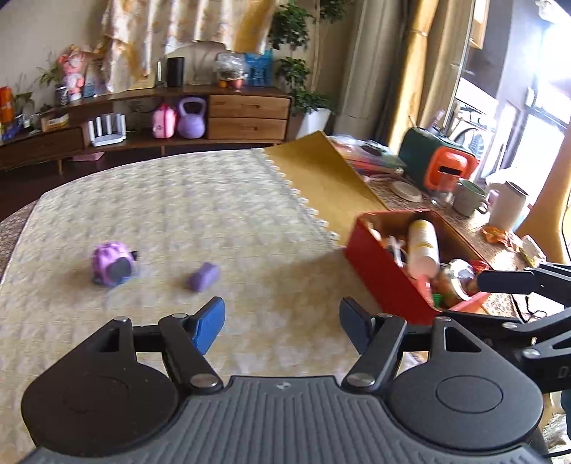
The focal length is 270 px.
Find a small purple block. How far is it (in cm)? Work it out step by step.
Pixel: (203, 277)
Edge pixels: (188, 289), (217, 265)
Size in pixels = √((217 - 188)² + (289 - 265)²) = 38 px
Actual size ≈ 4.4 cm
Distance = focal length · actual size / size in pixels = 270 · 4.4 / 38 = 31.3 cm
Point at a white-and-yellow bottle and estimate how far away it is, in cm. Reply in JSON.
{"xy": [423, 243], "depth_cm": 34.7}
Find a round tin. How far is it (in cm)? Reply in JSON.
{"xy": [455, 278], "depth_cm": 30.4}
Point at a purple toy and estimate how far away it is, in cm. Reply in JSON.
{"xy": [111, 263], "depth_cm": 25.4}
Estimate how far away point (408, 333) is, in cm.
8.6
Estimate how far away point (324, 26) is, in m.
1.376
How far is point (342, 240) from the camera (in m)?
0.412
